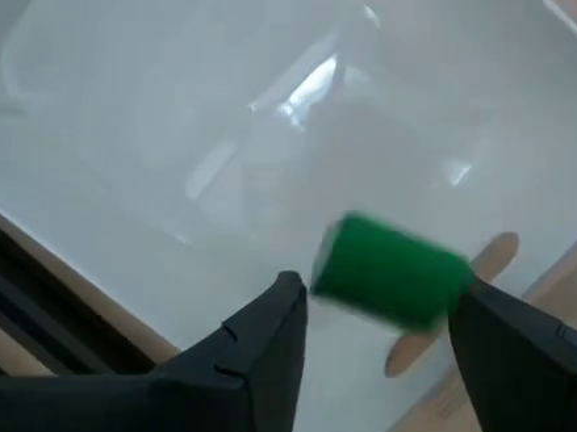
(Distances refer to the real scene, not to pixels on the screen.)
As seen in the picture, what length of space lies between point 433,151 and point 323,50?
0.061 meters

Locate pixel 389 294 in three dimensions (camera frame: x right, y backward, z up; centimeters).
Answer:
(2.1, -8.6, -1.6)

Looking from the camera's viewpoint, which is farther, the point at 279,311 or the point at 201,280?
the point at 201,280

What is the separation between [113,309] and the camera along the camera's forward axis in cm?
20.7

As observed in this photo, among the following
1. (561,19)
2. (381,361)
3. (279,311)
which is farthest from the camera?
(381,361)

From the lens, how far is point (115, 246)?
0.643ft

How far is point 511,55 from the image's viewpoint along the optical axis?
0.539 ft

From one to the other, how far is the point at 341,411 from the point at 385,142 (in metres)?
0.128

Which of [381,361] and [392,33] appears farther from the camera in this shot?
[381,361]

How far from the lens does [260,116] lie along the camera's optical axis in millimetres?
181

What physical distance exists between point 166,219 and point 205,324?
0.168ft

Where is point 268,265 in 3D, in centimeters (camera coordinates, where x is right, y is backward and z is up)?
(-0.8, -19.2, -2.2)

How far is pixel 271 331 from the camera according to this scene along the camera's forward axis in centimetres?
7.3

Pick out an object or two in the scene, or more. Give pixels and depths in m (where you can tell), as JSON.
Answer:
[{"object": "empty clear bin", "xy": [149, 97]}, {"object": "green cylinder block", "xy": [388, 271], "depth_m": 0.086}]

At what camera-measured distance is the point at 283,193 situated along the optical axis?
0.186m

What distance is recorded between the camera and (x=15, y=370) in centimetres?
21.2

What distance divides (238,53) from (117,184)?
7.7 centimetres

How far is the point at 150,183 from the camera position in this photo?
0.630 feet
